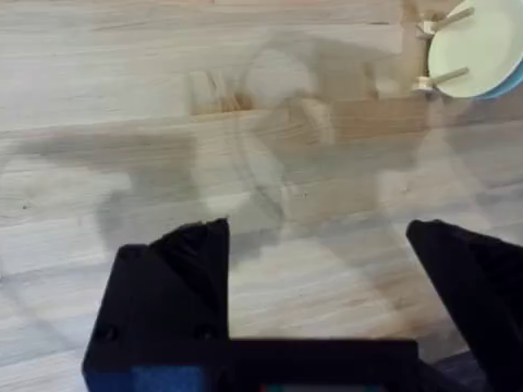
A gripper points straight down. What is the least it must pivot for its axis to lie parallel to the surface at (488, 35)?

approx. 12 degrees

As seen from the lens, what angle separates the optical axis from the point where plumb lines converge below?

approx. 21 degrees

